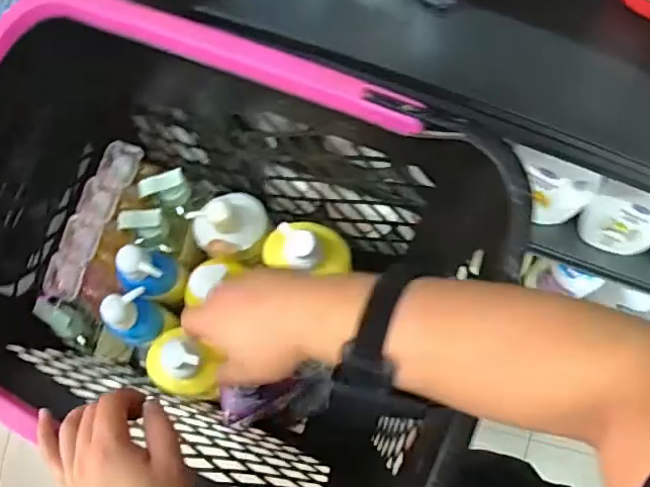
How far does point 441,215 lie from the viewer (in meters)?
0.618

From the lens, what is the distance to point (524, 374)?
0.321 meters

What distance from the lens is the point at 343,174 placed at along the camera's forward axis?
1013mm

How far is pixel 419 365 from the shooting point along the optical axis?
356 mm

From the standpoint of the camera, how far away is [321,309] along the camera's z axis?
0.390 m

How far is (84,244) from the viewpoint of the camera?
0.720 metres

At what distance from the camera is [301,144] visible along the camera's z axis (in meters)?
0.918

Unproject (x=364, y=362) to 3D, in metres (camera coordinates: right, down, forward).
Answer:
(0.023, 0.071, 0.374)

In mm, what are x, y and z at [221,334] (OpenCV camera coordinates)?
(-79, 66, 456)

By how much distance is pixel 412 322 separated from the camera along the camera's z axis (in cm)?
36.0

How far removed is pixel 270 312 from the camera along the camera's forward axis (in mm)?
416
